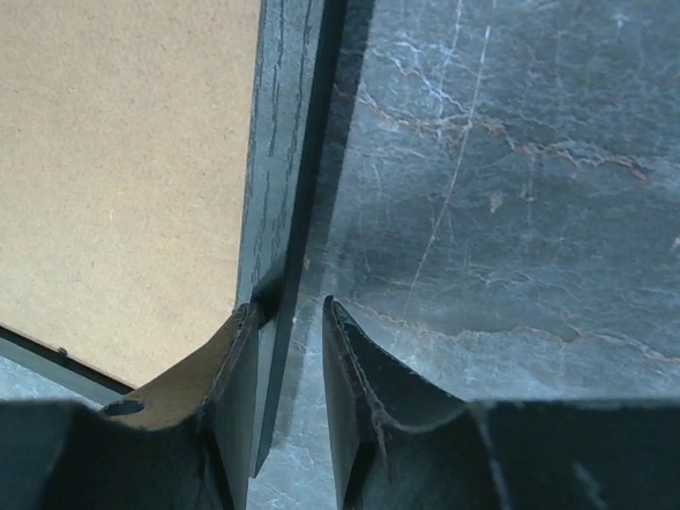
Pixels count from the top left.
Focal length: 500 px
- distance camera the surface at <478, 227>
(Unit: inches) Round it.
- About 5 inches
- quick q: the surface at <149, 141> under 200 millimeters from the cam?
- Yes
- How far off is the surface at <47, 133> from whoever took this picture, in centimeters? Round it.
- About 15 centimeters
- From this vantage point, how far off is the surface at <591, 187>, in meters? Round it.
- About 0.12 meters
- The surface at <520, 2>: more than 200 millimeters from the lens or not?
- No
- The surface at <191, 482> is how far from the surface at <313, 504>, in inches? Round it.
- About 7 inches
